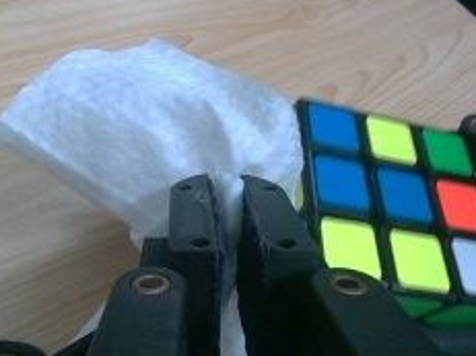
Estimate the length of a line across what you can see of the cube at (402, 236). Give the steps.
Actual span ~ 6.2 cm
Endpoints: (361, 113), (432, 324)
Span in the image = sqrt((432 - 361)**2 + (324 - 113)**2) = 223 px
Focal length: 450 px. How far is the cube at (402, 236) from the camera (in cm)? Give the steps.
Depth = focal length * actual span / span in the image = 450 * 6.2 / 223 = 12.5 cm
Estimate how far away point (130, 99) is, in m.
0.108
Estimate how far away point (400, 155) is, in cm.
12.7
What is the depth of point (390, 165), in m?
0.125
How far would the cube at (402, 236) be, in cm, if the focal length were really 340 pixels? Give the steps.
Depth = focal length * actual span / span in the image = 340 * 6.2 / 223 = 9.5 cm
